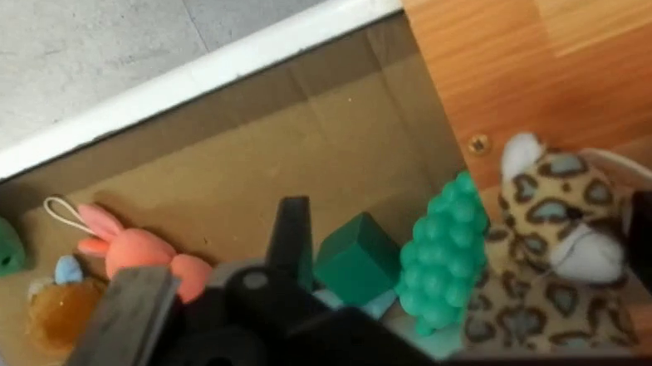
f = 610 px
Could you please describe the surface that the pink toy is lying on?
It is lying on a plain brown surface that looks like cardboard.

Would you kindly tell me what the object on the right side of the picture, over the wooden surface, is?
It is a plush toy with a leopard-like spotted pattern.

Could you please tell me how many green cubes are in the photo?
One green cube

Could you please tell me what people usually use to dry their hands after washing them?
A towel

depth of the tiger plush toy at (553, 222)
approx. 16.0cm

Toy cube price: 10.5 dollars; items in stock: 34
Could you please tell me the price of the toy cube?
10.5 dollars

